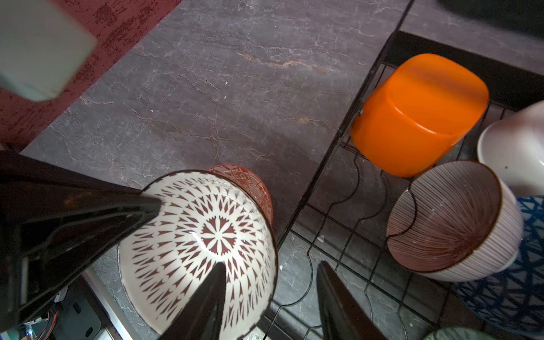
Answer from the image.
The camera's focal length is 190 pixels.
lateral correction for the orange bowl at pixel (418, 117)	Right
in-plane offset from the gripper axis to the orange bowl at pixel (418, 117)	5.5 inches to the right and 1.8 inches up
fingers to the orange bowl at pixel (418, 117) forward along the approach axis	4.7 inches
